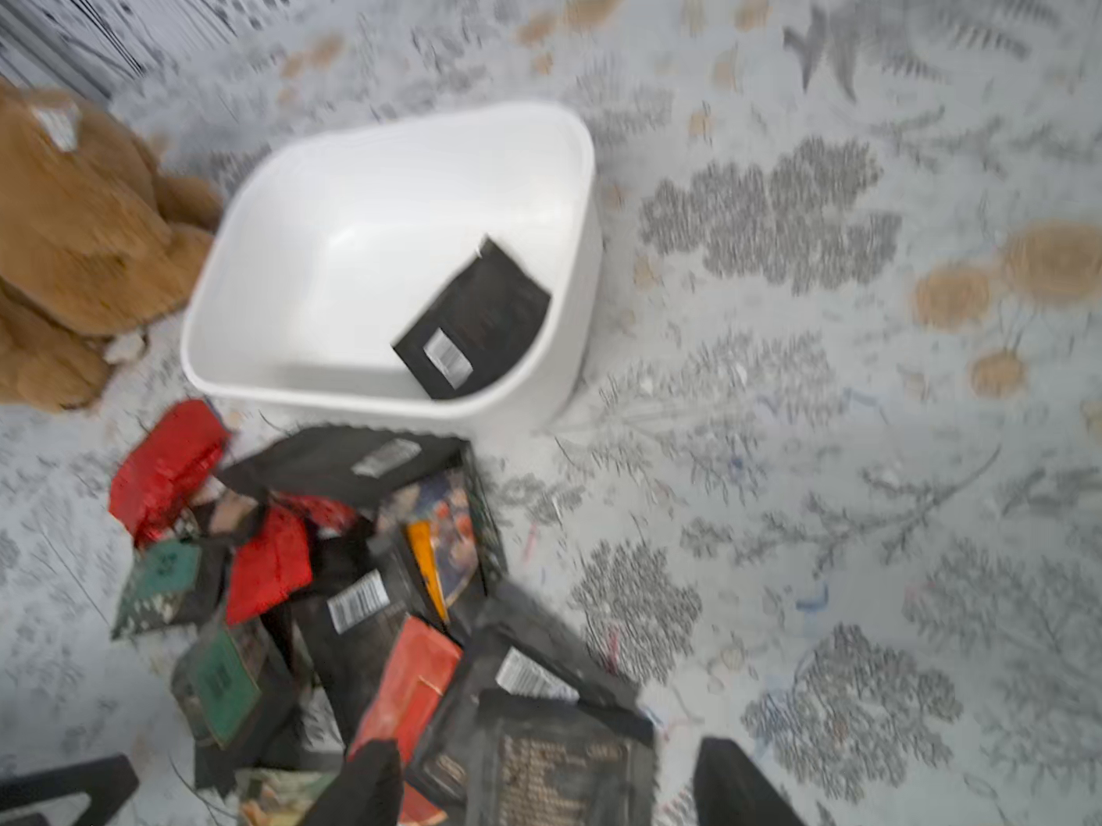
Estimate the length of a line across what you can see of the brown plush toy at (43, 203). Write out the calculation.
True span ≈ 22.0 cm
Opposite edges: (2, 401), (67, 92)
Apparent span = √((67 - 2)² + (401 - 92)²) = 316 px
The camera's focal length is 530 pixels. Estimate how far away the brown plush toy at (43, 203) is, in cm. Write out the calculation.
Depth = focal length × true span / apparent span = 530 × 22.0 / 316 = 36.9 cm
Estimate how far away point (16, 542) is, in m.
0.423
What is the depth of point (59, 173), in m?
0.336
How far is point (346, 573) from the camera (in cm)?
26.2
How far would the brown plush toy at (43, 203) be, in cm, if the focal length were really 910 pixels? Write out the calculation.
Depth = focal length × true span / apparent span = 910 × 22.0 / 316 = 63.4 cm
